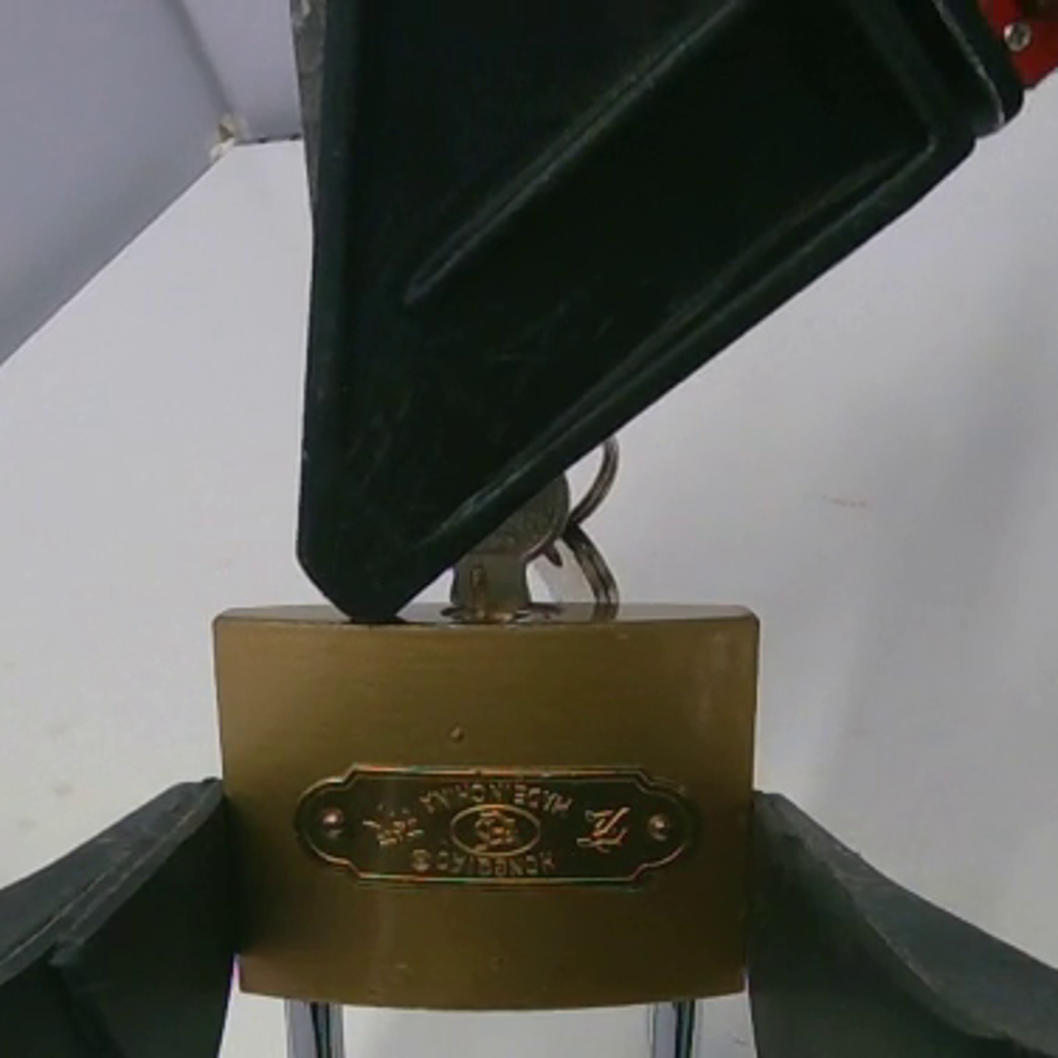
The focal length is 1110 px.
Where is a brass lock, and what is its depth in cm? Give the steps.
Pixel: (493, 789)
Edges: (224, 764), (752, 734)
Size in the image = sqrt((752 - 224)**2 + (764 - 734)**2) = 529 px
True size ~ 6.4 cm
Depth = focal length * true size / size in the image = 1110 * 6.4 / 529 = 13.4 cm
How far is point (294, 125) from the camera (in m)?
0.791
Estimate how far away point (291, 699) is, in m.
0.132
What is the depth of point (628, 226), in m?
0.113
